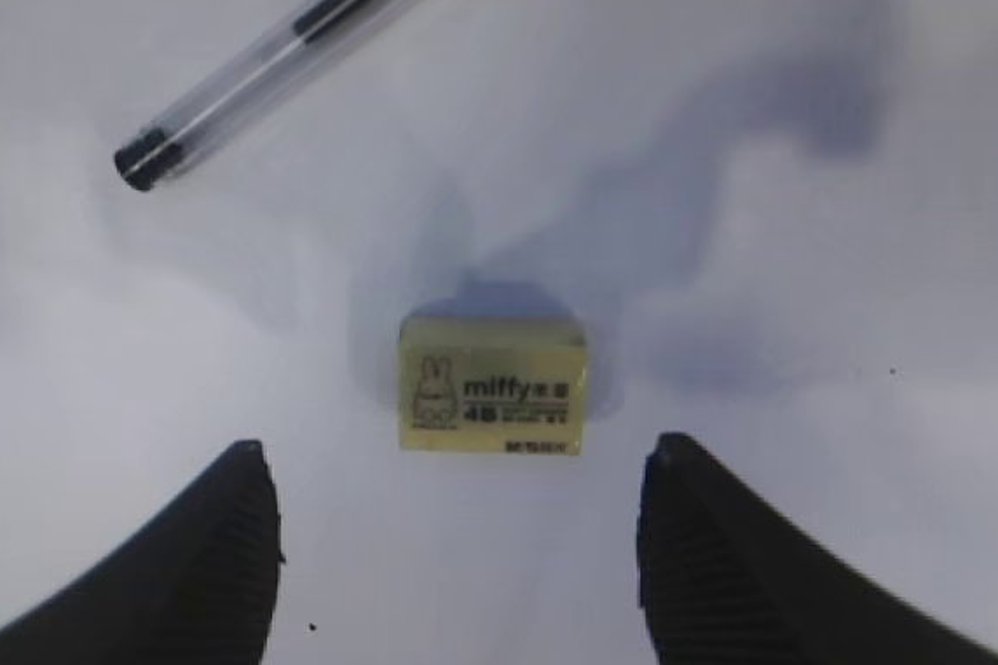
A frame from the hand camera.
How far am I from the eraser near (492, 388), measured at the fingertips (cm)? Answer in JSON.
=> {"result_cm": 2.5}
